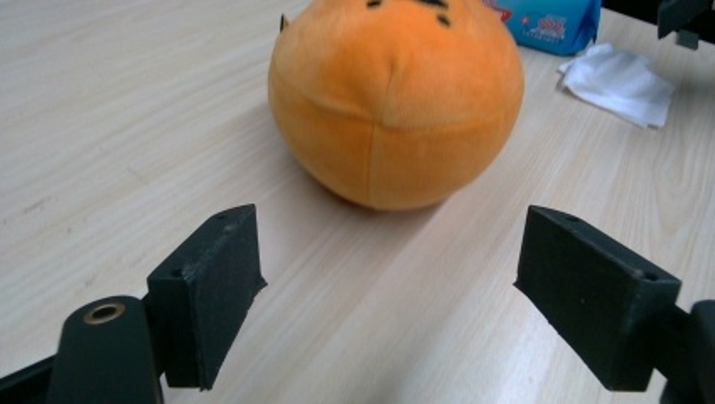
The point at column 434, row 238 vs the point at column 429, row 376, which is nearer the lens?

The point at column 429, row 376.

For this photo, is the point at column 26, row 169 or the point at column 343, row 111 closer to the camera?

The point at column 343, row 111.

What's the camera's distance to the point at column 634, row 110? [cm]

29.6 centimeters.

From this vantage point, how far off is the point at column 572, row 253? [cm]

7.9 centimeters.

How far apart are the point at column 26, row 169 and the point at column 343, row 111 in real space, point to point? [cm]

18.6 centimeters.

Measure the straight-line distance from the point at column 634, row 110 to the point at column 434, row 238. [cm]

23.0 centimeters.

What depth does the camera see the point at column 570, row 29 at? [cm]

33.3 centimeters.

